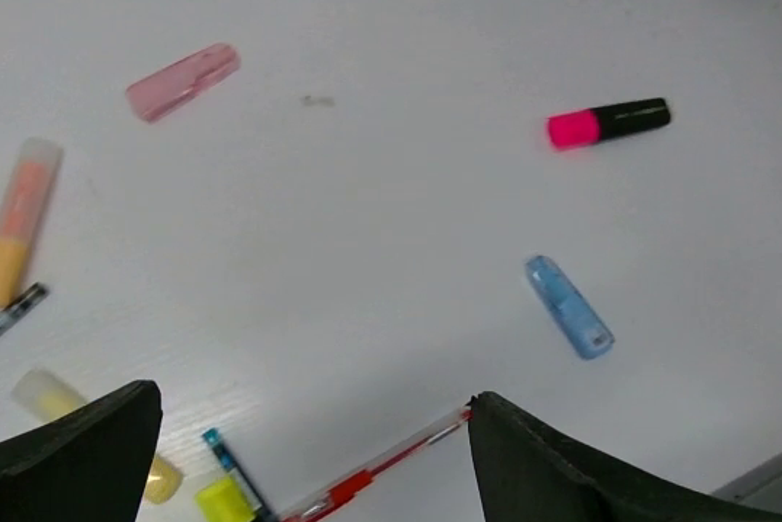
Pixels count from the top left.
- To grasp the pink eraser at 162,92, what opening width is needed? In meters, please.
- roughly 0.026 meters
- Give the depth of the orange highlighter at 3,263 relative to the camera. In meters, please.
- The camera is 0.364 meters from the orange highlighter at 3,263.
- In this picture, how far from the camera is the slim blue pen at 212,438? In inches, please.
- Somewhere near 14.6 inches.
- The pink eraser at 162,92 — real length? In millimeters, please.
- I make the pink eraser at 162,92 about 89 millimeters.
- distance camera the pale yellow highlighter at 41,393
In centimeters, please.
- The camera is 35.9 centimeters from the pale yellow highlighter at 41,393.
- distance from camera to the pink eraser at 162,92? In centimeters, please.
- 40.7 centimeters, roughly.
